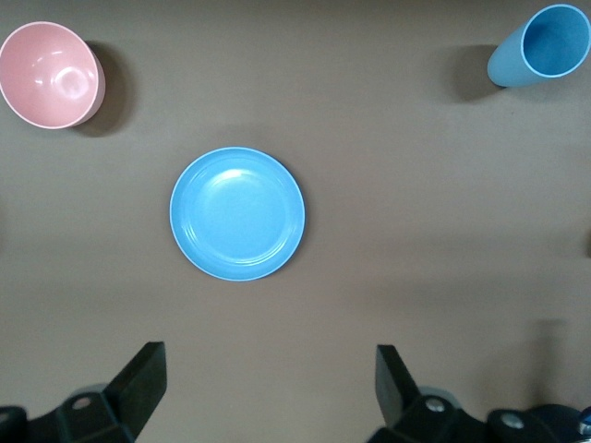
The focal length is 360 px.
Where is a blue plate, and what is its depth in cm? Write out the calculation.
Pixel: (236, 203)
Opposite edges: (189, 166), (285, 262)
Apparent size = sqrt((285 - 189)^2 + (262 - 166)^2) = 136 px
True size ≈ 19.8 cm
Depth = focal length * true size / apparent size = 360 * 19.8 / 136 = 52.4 cm
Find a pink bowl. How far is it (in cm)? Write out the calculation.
Pixel: (52, 76)
Opposite edges: (52, 23), (52, 128)
Apparent size = 128 - 23 = 105 px
True size ≈ 13.5 cm
Depth = focal length * true size / apparent size = 360 * 13.5 / 105 = 46.3 cm
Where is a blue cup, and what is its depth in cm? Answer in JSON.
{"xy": [547, 48], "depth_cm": 46.3}
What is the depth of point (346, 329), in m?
0.565
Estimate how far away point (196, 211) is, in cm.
53.6
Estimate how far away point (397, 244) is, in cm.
54.3
